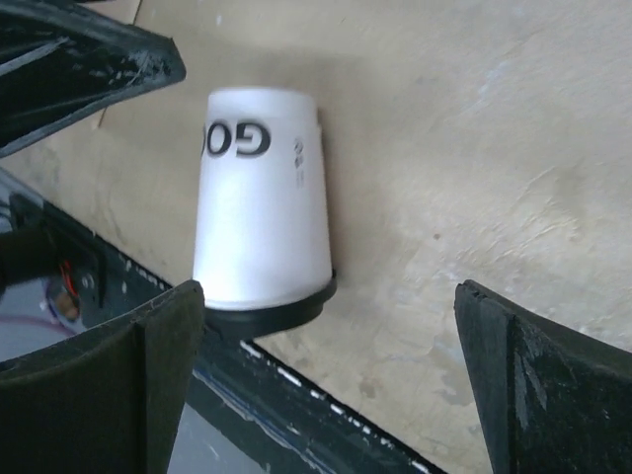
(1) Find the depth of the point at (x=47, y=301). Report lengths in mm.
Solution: The depth is 573 millimeters.
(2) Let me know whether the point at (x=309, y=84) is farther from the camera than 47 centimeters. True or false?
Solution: false
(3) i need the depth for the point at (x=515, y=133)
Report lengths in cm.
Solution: Somewhere near 20.1 centimeters.
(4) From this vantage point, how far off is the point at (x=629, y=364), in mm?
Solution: Somewhere near 73 millimeters.
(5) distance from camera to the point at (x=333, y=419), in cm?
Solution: Somewhere near 31.9 centimeters.
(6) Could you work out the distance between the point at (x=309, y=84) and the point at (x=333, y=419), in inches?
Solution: Around 9.3 inches, point to point.
